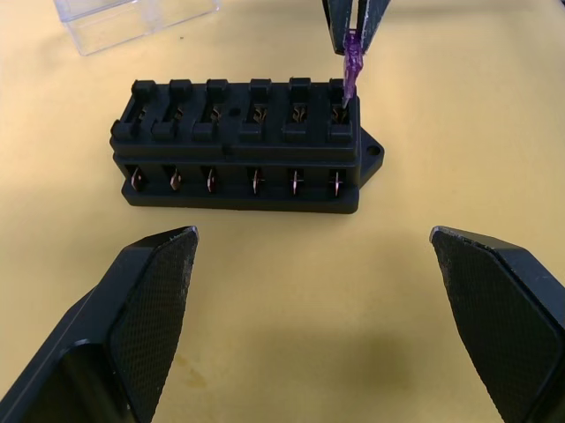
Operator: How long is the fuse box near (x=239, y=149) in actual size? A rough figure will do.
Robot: Looks like 0.10 m.
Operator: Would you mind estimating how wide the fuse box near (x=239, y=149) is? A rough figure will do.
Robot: Around 0.05 m across.
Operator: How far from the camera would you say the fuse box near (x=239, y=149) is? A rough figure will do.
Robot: That's 0.12 m.
